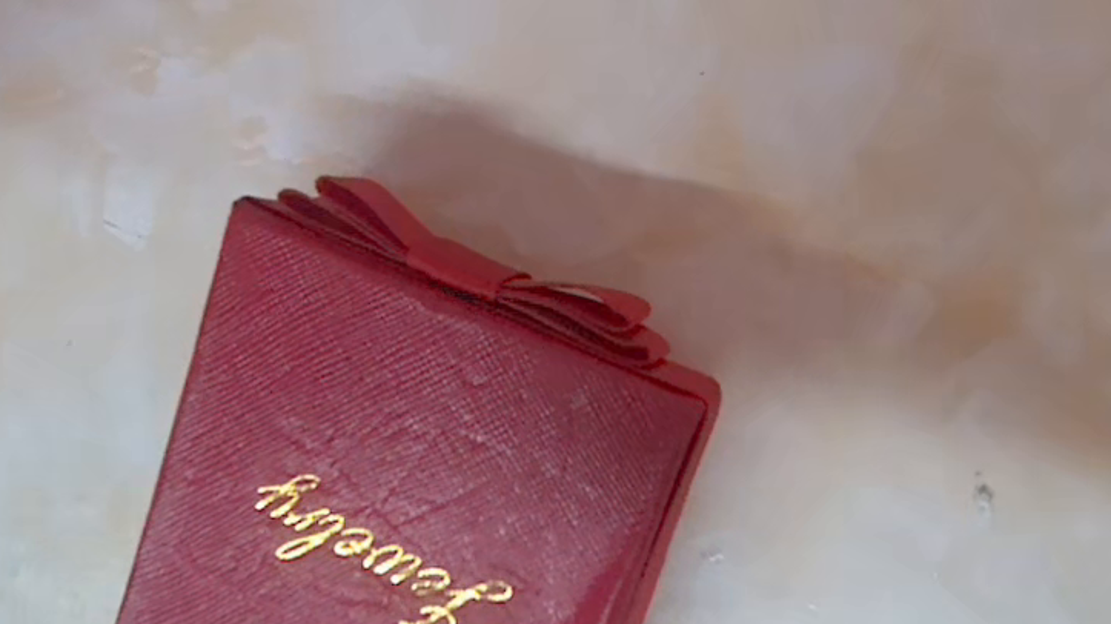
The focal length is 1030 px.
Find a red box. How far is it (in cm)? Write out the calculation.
Pixel: (441, 432)
Edge pixels: (165, 460), (641, 623)
Apparent size = √((641 - 165)² + (623 - 460)²) = 503 px
True size ≈ 7.9 cm
Depth = focal length · true size / apparent size = 1030 · 7.9 / 503 = 16.2 cm
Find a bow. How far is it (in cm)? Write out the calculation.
Pixel: (349, 208)
Edge pixels: (314, 192), (667, 346)
Apparent size = √((667 - 314)² + (346 - 192)²) = 385 px
True size ≈ 6.6 cm
Depth = focal length · true size / apparent size = 1030 · 6.6 / 385 = 17.7 cm
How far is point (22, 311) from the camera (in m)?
0.221
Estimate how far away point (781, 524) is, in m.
0.183
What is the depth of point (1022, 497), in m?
0.173
